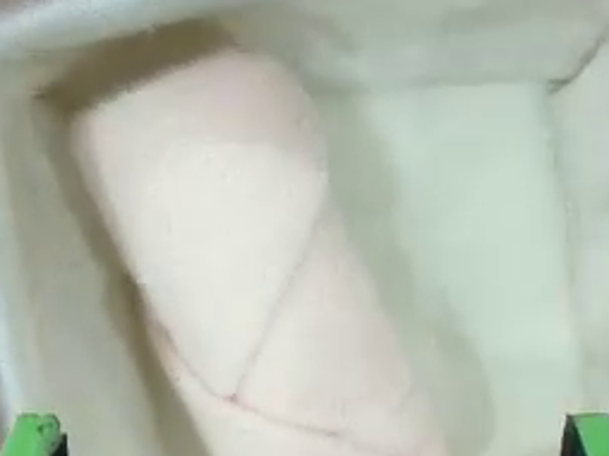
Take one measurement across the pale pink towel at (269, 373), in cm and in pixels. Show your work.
Actual span ≈ 6.9 cm
Endpoints: (187, 408), (389, 324)
Span in pixels = √((389 - 187)² + (408 - 324)²) = 219 px
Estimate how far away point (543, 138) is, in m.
0.335
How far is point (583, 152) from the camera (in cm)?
32.6
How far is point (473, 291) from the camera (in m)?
0.340
